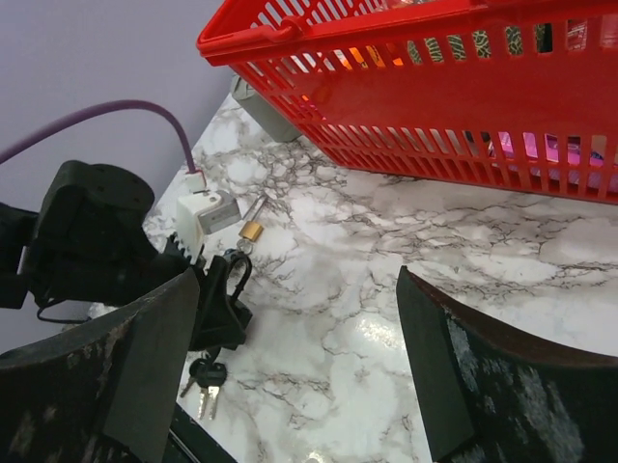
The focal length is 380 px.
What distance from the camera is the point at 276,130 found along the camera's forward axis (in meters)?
0.611

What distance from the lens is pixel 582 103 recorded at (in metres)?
0.237

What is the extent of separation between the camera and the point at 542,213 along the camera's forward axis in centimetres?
35.9

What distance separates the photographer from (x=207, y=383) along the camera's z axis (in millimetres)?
454

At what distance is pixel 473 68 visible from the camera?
249mm

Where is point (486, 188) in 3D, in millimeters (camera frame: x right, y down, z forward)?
(186, -48, 403)

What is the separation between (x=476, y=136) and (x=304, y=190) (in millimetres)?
280

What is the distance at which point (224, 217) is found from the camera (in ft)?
1.205

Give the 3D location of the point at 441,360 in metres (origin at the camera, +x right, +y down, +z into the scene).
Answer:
(0.034, 0.033, 0.099)

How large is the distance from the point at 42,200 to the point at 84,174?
0.467 meters

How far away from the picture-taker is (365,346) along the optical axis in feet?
1.276

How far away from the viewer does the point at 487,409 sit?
0.074 metres

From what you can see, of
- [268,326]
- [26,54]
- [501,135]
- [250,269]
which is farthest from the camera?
[26,54]

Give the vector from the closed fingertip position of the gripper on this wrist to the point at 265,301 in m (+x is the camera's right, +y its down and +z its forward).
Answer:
(-0.054, 0.068, 0.341)

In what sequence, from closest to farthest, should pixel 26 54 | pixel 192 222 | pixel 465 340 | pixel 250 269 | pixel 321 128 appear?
1. pixel 465 340
2. pixel 192 222
3. pixel 321 128
4. pixel 250 269
5. pixel 26 54

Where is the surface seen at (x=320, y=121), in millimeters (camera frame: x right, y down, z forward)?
(9, -123, 415)

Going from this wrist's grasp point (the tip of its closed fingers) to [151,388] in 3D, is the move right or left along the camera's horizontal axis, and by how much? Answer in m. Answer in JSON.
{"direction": "left", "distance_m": 0.039}

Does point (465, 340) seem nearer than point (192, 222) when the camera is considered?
Yes

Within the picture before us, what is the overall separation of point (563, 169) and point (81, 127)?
729 mm

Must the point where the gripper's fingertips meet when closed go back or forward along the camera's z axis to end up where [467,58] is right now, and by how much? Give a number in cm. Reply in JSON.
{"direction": "forward", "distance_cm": 9.2}

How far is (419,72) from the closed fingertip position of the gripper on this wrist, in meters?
0.205

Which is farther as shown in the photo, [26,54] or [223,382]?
[26,54]

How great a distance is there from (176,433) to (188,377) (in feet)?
0.217

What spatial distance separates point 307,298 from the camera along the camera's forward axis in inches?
17.97

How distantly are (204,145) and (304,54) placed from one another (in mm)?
507

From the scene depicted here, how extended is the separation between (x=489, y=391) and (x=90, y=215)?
0.989 feet

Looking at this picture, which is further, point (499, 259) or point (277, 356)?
point (277, 356)
